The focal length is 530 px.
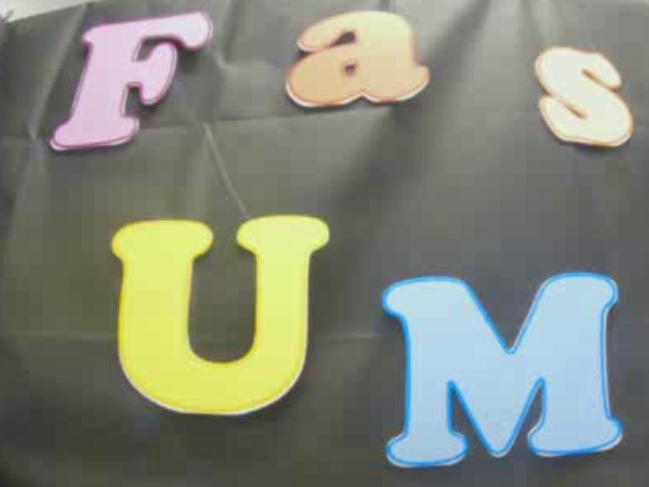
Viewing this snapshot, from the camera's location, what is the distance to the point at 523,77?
0.810 metres

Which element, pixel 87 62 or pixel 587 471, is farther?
pixel 87 62

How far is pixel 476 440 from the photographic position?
66.0 cm

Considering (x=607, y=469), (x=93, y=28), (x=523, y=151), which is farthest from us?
(x=93, y=28)

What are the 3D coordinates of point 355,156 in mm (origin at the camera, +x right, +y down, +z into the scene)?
(46, -156, 811)

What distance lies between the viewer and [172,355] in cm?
73.9

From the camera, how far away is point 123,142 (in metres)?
0.868

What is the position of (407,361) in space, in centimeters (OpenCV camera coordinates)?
(11.4, 18.7, 70.3)

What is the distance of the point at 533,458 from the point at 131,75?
1.038 metres

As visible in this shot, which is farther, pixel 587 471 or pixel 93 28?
pixel 93 28

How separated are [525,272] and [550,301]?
6.6 cm

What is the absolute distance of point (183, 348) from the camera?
741 millimetres

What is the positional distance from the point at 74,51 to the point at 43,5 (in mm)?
812

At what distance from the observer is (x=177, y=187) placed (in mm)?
829

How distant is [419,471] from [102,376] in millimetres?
502

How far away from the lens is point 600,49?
81.9 centimetres

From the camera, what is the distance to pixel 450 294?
718 millimetres

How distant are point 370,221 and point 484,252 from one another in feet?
0.589

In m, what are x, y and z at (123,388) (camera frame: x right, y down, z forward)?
(-0.312, 0.241, 0.729)

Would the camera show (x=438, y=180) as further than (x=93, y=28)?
No

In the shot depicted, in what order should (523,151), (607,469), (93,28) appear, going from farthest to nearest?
(93,28) → (523,151) → (607,469)

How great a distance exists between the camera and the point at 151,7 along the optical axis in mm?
997

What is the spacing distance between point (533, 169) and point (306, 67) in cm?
44.7
